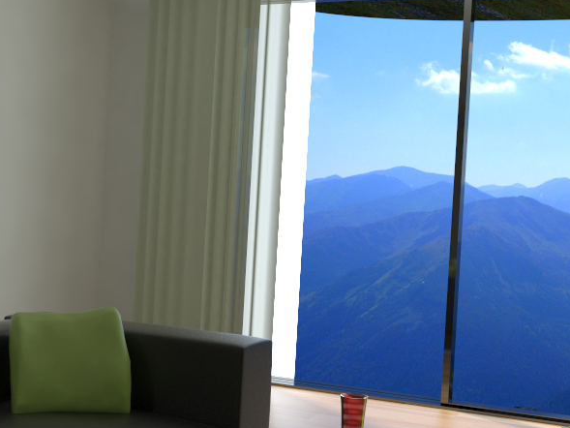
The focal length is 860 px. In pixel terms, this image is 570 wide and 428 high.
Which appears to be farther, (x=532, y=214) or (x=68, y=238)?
(x=532, y=214)

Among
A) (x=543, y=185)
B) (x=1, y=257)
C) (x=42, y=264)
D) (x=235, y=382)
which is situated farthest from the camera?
(x=543, y=185)

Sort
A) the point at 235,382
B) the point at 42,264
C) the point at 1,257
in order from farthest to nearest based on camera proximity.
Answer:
1. the point at 42,264
2. the point at 1,257
3. the point at 235,382

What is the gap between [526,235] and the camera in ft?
35.3

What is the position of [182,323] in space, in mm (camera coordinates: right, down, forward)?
(-649, 697, 5437)

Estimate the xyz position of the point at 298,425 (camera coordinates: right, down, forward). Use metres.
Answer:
(0.07, 1.07, 4.33)

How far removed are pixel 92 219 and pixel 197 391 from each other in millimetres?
3102

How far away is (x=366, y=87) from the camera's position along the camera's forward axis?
36.6ft

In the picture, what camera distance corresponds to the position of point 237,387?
285cm

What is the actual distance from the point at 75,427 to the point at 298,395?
2602 mm

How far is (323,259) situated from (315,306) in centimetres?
61

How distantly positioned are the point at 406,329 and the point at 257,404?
8346 mm

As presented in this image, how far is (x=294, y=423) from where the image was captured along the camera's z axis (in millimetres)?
4370

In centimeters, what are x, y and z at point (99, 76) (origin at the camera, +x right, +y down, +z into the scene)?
(-124, -92, 578)

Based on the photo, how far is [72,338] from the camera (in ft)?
9.48

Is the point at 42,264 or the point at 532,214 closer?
the point at 42,264

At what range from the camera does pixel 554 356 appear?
417 inches

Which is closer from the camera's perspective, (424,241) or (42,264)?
(42,264)

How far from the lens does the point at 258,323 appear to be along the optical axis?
5240 millimetres

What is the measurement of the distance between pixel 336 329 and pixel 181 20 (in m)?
6.36

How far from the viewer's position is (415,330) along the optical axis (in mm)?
11081

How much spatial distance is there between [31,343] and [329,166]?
333 inches

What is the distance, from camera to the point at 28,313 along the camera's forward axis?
2923 millimetres
